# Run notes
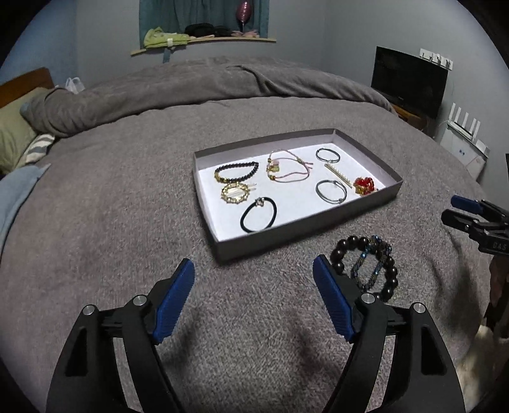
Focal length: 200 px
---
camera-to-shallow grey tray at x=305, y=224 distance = 20.0 centimeters
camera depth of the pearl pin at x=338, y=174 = 30.1 centimeters
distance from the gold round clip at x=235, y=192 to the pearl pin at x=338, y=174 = 17.0 centimeters
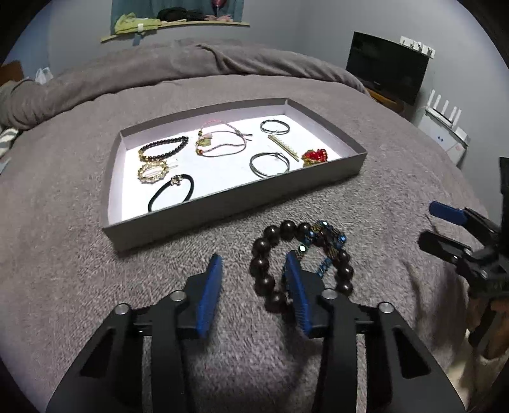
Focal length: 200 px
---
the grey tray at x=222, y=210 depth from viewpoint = 15.9 centimeters
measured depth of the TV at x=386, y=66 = 92.2 centimeters
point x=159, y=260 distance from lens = 13.8 centimeters
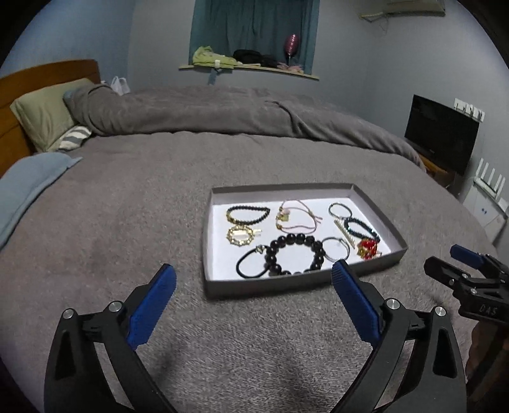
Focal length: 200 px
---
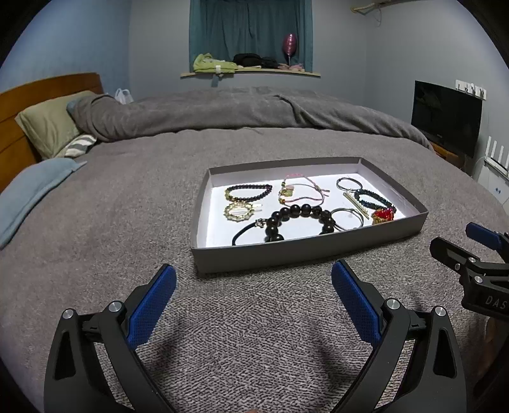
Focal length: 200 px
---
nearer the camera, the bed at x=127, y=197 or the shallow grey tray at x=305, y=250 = The shallow grey tray
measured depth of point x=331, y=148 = 48.8 centimeters
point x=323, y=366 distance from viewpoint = 9.7 centimeters
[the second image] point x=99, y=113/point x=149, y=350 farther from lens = Point x=99, y=113
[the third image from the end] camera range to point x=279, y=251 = 15.3 centimeters
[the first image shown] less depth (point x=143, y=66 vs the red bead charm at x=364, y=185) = The red bead charm at x=364, y=185
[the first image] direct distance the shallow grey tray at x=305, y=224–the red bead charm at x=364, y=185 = 15.1 centimeters
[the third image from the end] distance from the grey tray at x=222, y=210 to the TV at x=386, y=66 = 168.1 centimeters
